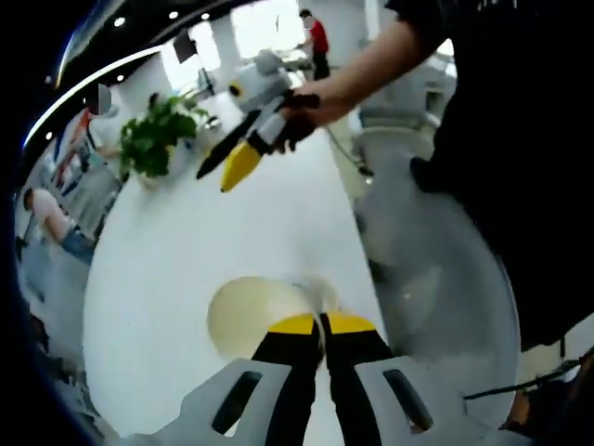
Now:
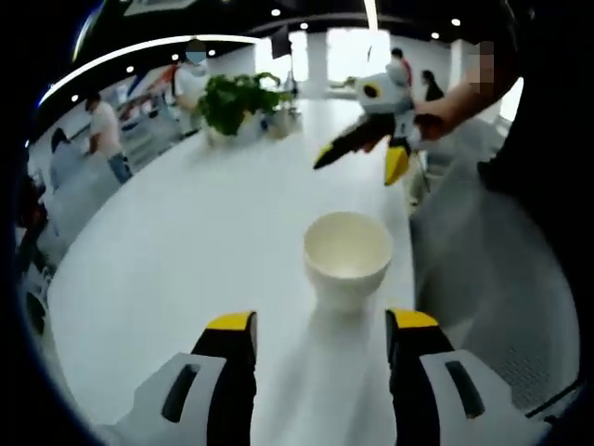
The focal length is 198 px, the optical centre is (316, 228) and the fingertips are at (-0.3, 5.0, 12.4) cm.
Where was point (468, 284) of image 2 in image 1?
[417, 271]
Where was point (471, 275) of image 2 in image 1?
[418, 263]
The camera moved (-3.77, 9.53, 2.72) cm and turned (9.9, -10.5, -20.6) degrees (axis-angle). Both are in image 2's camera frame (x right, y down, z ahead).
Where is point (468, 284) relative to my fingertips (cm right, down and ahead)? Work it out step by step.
In image 1: (417, 271)
Lens distortion: large, but it has little effect on this depth
Without the rotation = (417, 271) rotated by (-9.9, 10.5, 20.6) degrees = (444, 363)
Shift in y = 363 − 284 = 79 px
Pixels from centre = 363 − 228 = 135 px
Depth = (focal length × move down − pixels from centre × move ahead) / shift = (198 × 9.53 − 135 × 2.72) / 79 = (1886.94 − 367.2) / 79 = 1519.74 / 79 = 19.2 cm
Right of the camera ≈ 19.7 cm
Down from the camera ≈ 7.3 cm
Offset = (right, down, depth) − fingertips = (19.7, 7.3, 19.2) − (-0.3, 5.0, 12.4) = (20.0, 2.3, 6.8) cm
Would closing now pinch that exact spot? no
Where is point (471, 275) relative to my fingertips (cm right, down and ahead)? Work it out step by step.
In image 1: (418, 263)
Lens distortion: large, but it has little effect on this depth
Without the rotation = (418, 263) rotated by (-9.9, 10.5, 20.6) degrees = (448, 354)
Shift in y = 354 − 275 = 79 px
Pixels from centre = 354 − 228 = 126 px
Depth = (focal length × move down − pixels from centre × move ahead) / shift = (198 × 9.53 − 126 × 2.72) / 79 = (1886.94 − 342.72) / 79 = 1544.22 / 79 = 19.5 cm
Right of the camera ≈ 20.3 cm
Down from the camera ≈ 6.2 cm
Offset = (right, down, depth) − fingertips = (20.3, 6.2, 19.5) − (-0.3, 5.0, 12.4) = (20.6, 1.2, 7.1) cm
Would closing now pinch that exact spot? no
